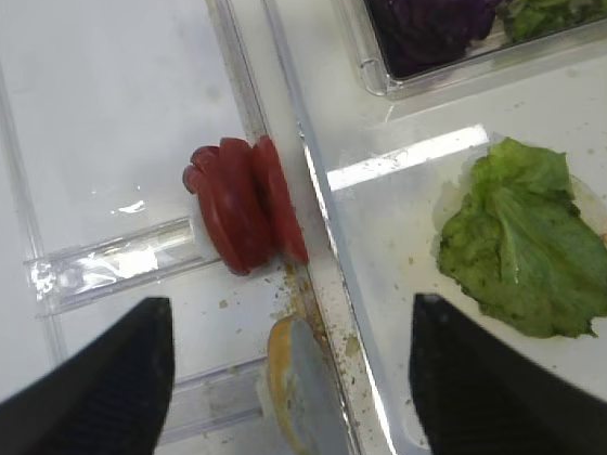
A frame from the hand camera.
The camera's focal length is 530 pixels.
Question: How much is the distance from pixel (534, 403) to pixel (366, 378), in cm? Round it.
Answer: 28 cm

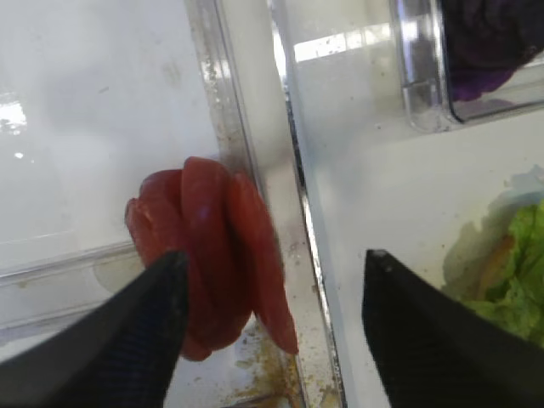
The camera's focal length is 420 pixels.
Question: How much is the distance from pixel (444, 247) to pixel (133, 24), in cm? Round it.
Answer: 19 cm

